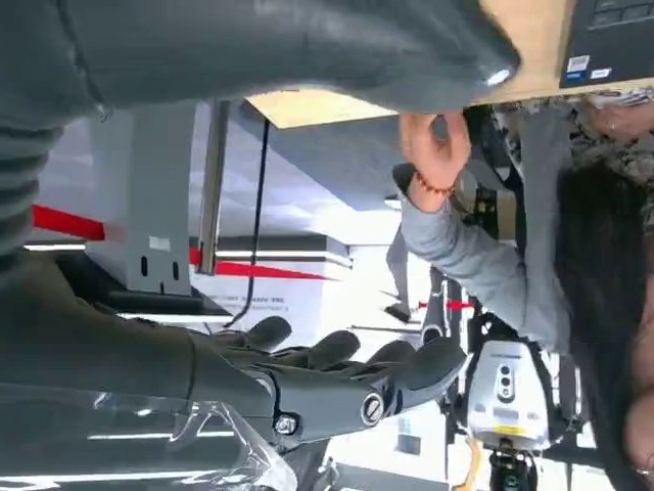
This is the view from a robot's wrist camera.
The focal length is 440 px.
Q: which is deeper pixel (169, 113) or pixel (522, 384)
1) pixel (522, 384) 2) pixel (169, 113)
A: 1
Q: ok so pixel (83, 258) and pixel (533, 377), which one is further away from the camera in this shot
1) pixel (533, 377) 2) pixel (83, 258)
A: 1
